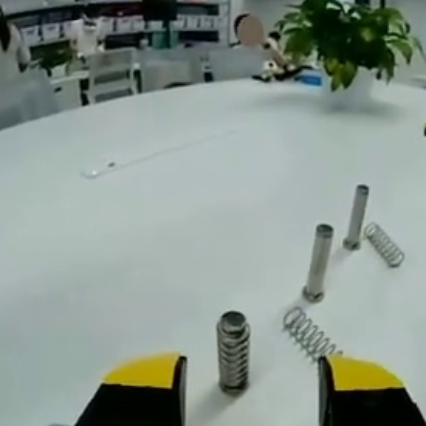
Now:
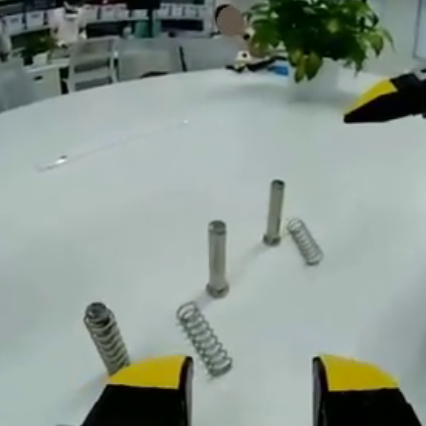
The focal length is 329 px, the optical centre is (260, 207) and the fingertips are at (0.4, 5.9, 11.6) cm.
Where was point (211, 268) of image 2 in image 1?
[312, 272]
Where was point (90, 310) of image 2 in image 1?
[225, 320]
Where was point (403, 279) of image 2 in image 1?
out of view
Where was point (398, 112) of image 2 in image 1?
out of view
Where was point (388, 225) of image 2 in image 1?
out of view
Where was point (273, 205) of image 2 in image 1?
[356, 209]
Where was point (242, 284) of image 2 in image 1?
[333, 288]
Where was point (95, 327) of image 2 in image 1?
[227, 337]
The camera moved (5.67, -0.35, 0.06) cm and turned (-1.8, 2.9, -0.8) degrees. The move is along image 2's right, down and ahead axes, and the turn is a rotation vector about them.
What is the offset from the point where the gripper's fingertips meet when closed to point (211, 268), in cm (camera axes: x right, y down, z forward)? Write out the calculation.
Same point in image 1: (312, 272)
Lens distortion: small
Without the rotation = (312, 272) rotated by (1.8, -2.9, 0.8) degrees = (294, 262)
Shift in x = 294 - 211 = 83 px
Pixels from centre = 294 - 260 = 34 px
Depth = (focal length * move right - pixels from centre * move ahead) / shift = (329 * 5.67 - 34 * 0.06) / 83 = (1865.43 - 2.04) / 83 = 1863.39 / 83 = 22.5 cm
Right of the camera = (x - centre x) * depth / focal length = (211 - 260) * 22.5 / 329 = -3.4 cm
Down from the camera = (y - centre y) * depth / focal length = (268 - 207) * 22.5 / 329 = 4.2 cm
Offset = (right, down, depth) - fingertips = (-3.4, 4.2, 22.5) - (0.4, 5.9, 11.6) = (-3.8, -1.7, 10.9) cm
Between the fingers? no
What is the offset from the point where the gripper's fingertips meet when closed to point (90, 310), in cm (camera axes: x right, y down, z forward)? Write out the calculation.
Same point in image 1: (225, 320)
Lens distortion: too large to triangulate
Depth: about 13.5 cm
Right of the camera: about -8.0 cm
Down from the camera: about 4.9 cm
Offset = (right, down, depth) - fingertips = (-8.0, 4.9, 13.5) - (0.4, 5.9, 11.6) = (-8.4, -1.0, 1.9) cm
Between the fingers? no
